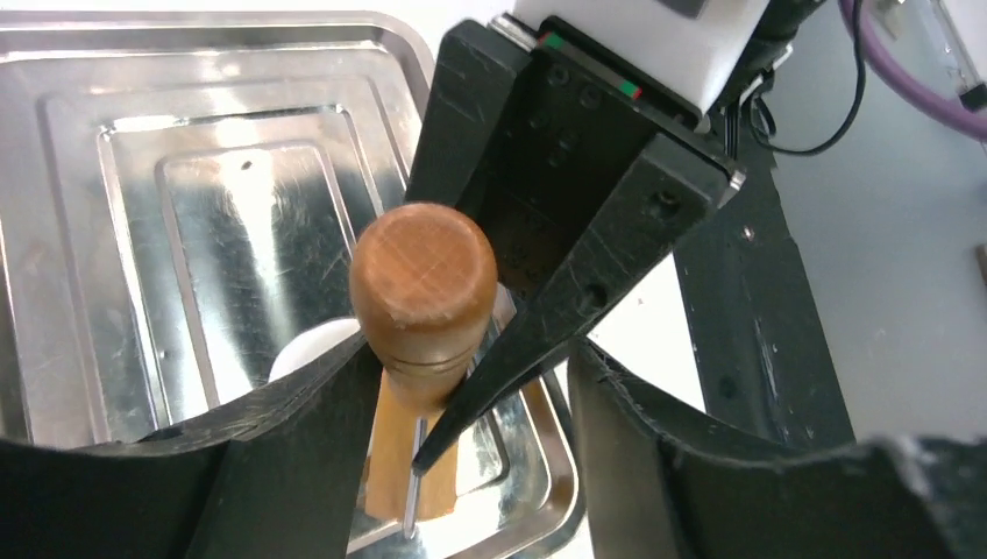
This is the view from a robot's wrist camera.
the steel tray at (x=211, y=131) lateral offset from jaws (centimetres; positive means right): -15.4
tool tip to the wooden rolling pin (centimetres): 6.3
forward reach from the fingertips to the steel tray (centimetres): 16.2
